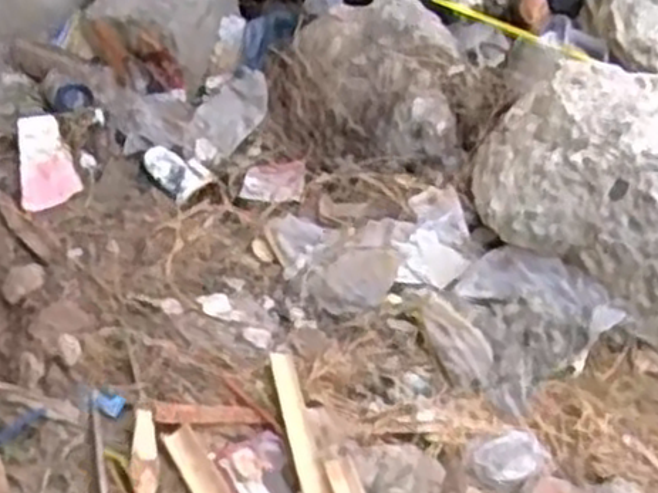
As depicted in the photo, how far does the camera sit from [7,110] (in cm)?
129.8

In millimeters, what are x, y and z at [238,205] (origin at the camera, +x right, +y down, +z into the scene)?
(-107, -48, 1206)

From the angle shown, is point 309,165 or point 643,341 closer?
point 643,341

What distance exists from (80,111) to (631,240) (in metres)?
0.70

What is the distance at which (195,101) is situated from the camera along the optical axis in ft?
4.41

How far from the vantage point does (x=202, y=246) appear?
1156mm

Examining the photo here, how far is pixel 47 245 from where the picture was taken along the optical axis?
1153mm

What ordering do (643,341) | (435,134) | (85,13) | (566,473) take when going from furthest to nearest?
(85,13), (435,134), (643,341), (566,473)

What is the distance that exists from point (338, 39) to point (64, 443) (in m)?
0.59

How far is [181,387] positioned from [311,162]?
1.174 feet

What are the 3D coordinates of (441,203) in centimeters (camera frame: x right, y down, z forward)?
(13.0, -4.9, 119.3)

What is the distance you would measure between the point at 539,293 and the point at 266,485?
33.6cm

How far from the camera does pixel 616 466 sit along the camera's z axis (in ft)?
3.16

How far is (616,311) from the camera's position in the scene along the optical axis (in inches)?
40.59

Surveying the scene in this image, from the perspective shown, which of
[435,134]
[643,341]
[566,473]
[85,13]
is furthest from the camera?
[85,13]

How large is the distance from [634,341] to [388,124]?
1.234ft

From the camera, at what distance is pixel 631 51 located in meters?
1.26

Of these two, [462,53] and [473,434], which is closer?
[473,434]

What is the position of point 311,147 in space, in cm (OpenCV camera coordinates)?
(-2.1, -12.0, 125.1)

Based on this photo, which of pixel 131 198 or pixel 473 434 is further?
pixel 131 198

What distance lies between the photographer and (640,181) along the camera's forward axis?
3.247 ft

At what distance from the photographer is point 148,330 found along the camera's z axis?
3.485 ft

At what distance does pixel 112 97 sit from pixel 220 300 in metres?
0.38
